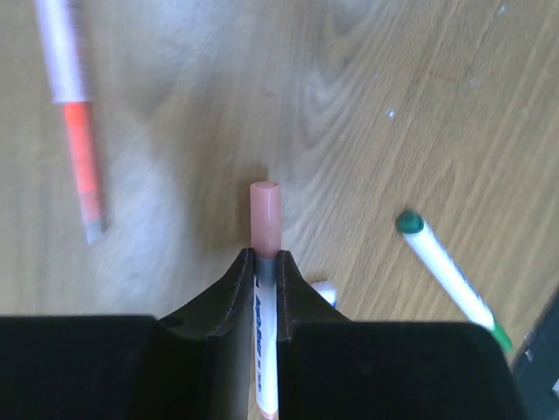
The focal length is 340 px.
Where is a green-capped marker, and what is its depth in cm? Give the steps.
Location: (445, 272)
Edge pixels: (445, 290), (464, 274)
Span in pixels = √((464 − 445)² + (290 − 274)²) = 25 px
Real span ≈ 1.4 cm
Distance = focal length × real span / span in pixels = 340 × 1.4 / 25 = 19.0 cm
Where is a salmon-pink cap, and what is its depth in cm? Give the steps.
Location: (264, 220)
Edge pixels: (265, 181), (265, 258)
Span in pixels = 258 − 181 = 77 px
Real span ≈ 3.2 cm
Distance = focal length × real span / span in pixels = 340 × 3.2 / 77 = 14.1 cm
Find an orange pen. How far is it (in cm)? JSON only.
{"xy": [74, 115], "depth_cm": 12.4}
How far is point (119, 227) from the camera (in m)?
0.145
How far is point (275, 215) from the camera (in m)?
0.142
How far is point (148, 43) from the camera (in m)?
0.125
